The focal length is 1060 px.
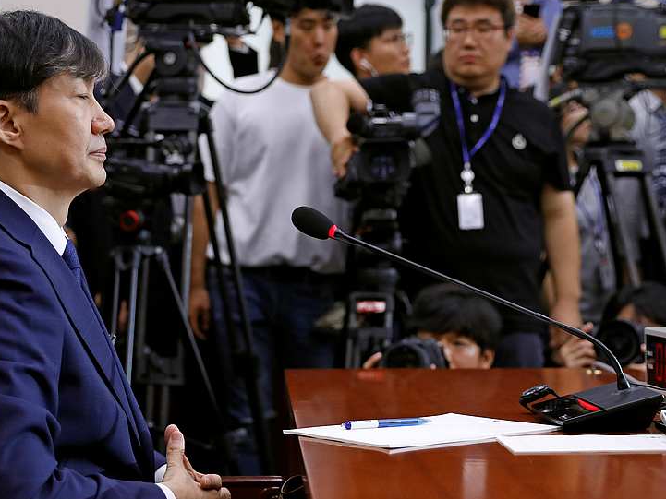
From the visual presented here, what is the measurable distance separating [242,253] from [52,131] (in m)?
1.69

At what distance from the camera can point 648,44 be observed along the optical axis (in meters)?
2.99

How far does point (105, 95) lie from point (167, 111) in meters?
0.17

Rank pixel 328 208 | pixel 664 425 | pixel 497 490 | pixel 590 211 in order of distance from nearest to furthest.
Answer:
pixel 497 490 → pixel 664 425 → pixel 328 208 → pixel 590 211

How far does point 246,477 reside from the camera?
1.36 meters

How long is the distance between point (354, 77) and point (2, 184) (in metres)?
2.44

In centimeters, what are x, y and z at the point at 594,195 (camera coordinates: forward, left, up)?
(353, -86, 18)

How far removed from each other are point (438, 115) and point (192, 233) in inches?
32.6

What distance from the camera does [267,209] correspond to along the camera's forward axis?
2918mm

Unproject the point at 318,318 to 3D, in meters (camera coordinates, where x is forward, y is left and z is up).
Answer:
(2.80, 0.04, -0.18)

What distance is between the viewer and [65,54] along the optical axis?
123cm

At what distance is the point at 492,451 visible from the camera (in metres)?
1.19

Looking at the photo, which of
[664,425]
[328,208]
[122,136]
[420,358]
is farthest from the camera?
[328,208]

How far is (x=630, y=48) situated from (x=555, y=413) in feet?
6.13

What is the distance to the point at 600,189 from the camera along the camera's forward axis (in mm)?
3168

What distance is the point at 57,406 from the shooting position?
43.2 inches

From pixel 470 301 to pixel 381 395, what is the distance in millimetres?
896

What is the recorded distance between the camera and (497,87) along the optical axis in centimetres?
292

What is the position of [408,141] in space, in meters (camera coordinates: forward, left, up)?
(2.49, -0.18, 0.25)

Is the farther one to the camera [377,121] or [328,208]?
[328,208]

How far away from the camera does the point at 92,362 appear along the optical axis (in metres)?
1.18

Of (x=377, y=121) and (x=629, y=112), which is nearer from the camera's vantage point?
(x=377, y=121)
